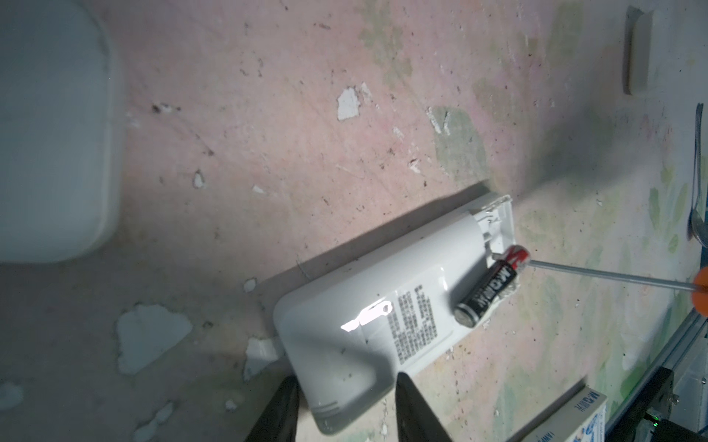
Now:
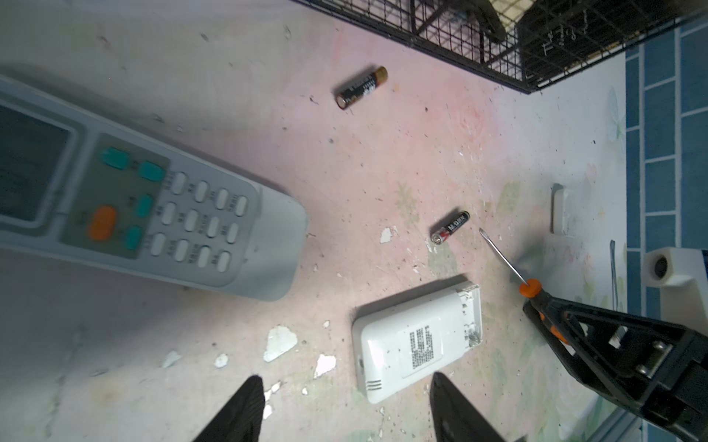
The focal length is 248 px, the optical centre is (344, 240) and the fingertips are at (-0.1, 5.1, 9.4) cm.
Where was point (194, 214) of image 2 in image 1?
out of view
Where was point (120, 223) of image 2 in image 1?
out of view
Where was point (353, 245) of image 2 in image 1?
[279, 126]
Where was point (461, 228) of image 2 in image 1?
[490, 88]
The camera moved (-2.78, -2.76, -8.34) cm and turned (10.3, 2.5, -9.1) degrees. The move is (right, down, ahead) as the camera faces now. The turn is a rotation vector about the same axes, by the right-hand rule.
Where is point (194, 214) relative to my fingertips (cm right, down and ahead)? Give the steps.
Same point in image 1: out of view, so can't triangulate
Estimated depth ≈ 11.7 cm
Right of the camera = (x − centre x) × depth ÷ focal length = (194 − 344) × 11.7 ÷ 248 = -7.1 cm
Down from the camera = (y − centre y) × depth ÷ focal length = (214 − 240) × 11.7 ÷ 248 = -1.2 cm
Offset = (right, down, depth) − fingertips = (-7.1, -1.2, 11.7) − (-0.1, 5.1, 9.4) = (-7.0, -6.3, 2.3) cm
Between the fingers? no
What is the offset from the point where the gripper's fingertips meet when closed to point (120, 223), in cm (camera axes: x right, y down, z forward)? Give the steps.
Same point in image 1: out of view, so can't triangulate
Estimated depth ≈ 10.5 cm
Right of the camera = (x − centre x) × depth ÷ focal length = (120 − 344) × 10.5 ÷ 248 = -9.5 cm
Down from the camera = (y − centre y) × depth ÷ focal length = (223 − 240) × 10.5 ÷ 248 = -0.7 cm
Offset = (right, down, depth) − fingertips = (-9.5, -0.7, 10.5) − (-0.1, 5.1, 9.4) = (-9.4, -5.8, 1.1) cm
Between the fingers? no
